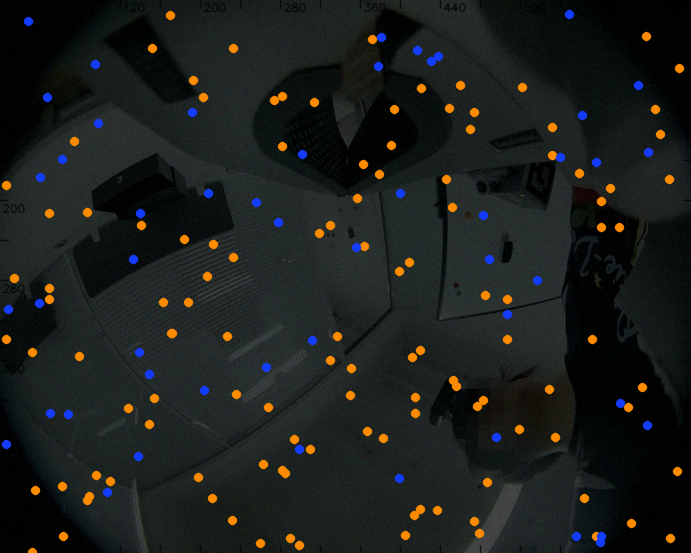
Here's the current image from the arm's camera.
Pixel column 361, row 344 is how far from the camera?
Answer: About 1.60 metres.
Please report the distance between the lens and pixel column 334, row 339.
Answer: Depth: 1.33 metres.
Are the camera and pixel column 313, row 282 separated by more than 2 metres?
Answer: No.
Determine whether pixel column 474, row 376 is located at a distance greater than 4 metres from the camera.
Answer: No.
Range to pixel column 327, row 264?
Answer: Looks like 2.40 metres.
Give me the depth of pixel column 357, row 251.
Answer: Estimated at 2.05 metres.
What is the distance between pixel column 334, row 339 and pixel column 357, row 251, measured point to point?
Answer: That's roughly 1.15 metres.
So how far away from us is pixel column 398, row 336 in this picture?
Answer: 2.18 metres or so.
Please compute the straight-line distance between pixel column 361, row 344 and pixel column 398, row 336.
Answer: 0.85 metres
